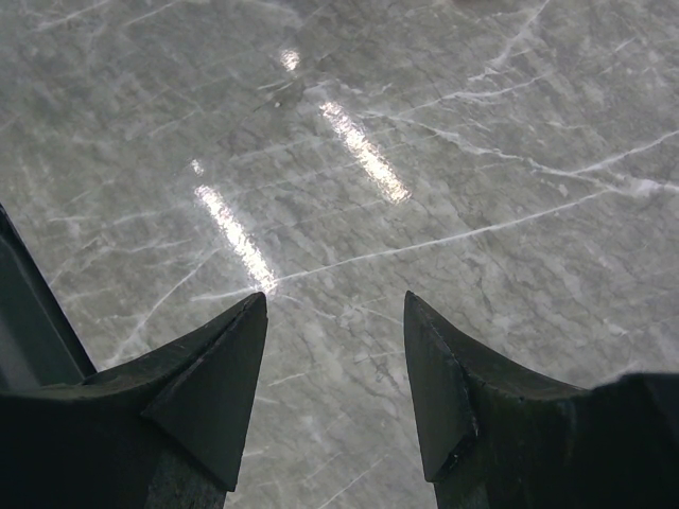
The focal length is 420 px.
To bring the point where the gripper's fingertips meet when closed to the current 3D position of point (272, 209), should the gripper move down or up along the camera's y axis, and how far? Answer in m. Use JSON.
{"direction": "up", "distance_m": 0.053}

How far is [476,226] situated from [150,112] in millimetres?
289

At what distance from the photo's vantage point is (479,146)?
31.4 centimetres

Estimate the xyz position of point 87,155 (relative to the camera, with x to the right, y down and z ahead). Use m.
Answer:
(-0.229, -0.086, 0.363)

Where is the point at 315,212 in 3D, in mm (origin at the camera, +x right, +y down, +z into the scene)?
(-25, -32, 329)

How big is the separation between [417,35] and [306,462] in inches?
13.53

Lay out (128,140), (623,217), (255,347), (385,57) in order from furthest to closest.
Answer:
(128,140) → (385,57) → (623,217) → (255,347)

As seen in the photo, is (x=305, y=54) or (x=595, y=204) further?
(x=305, y=54)

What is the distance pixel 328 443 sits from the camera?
315 mm

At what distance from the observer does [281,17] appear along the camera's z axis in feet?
1.13

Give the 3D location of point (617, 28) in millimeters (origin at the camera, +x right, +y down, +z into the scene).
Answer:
(200, -166, 305)

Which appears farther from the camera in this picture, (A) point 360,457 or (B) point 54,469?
(A) point 360,457

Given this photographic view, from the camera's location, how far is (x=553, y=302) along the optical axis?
299 mm

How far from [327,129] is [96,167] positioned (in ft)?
0.68

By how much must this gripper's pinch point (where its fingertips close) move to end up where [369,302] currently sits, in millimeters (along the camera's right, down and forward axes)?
(22, 20, 169)

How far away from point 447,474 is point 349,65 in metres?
0.32

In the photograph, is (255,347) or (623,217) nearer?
(255,347)

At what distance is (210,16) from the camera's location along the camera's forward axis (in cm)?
35.5

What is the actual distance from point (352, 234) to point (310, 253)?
3.7 centimetres

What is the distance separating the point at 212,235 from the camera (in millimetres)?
341

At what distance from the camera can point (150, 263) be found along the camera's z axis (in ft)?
1.14

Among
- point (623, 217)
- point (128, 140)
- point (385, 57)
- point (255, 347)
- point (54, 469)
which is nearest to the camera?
point (54, 469)

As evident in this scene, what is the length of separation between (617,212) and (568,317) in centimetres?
8.4

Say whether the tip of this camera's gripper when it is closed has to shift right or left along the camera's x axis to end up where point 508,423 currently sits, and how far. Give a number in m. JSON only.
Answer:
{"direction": "right", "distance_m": 0.025}

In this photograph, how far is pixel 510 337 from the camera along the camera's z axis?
301 millimetres

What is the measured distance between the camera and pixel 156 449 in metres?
0.07

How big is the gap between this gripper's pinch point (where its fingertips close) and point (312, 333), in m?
0.18
